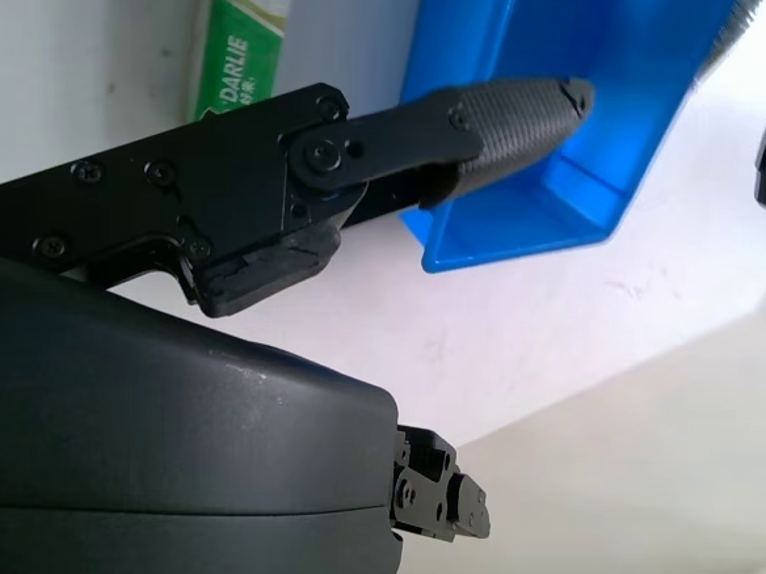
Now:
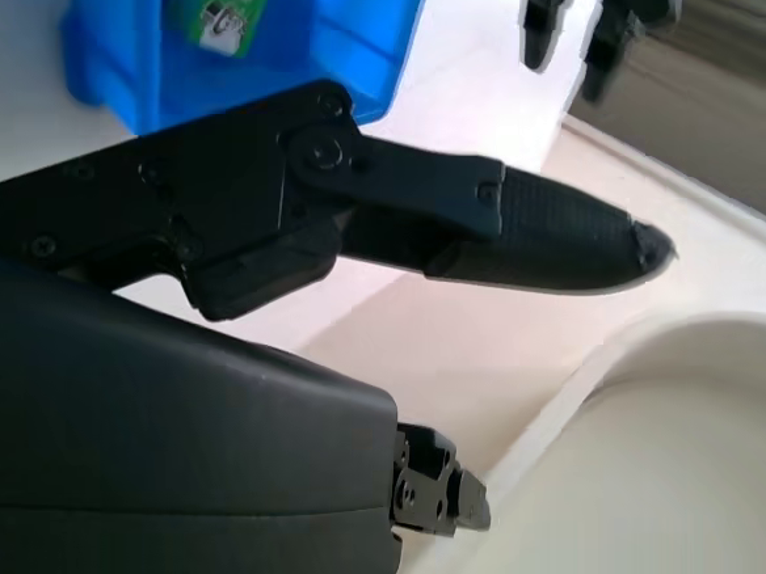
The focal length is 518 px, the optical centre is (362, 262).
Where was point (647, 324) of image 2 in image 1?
out of view
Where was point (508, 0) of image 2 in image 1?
[742, 138]
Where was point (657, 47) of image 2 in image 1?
out of view
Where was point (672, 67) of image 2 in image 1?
out of view
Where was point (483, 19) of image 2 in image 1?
[712, 154]
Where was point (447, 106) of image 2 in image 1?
[666, 231]
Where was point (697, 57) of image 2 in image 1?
out of view
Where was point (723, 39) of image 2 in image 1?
out of view
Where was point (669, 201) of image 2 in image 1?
out of view
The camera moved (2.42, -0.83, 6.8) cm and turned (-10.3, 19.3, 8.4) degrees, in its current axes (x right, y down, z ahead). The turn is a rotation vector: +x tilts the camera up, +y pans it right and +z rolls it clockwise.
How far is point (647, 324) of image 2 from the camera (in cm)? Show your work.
Same point in image 1: out of view, so can't triangulate
Depth ~ 82.0 cm
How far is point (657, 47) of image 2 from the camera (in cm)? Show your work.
Same point in image 1: out of view, so can't triangulate
Depth ~ 121.4 cm
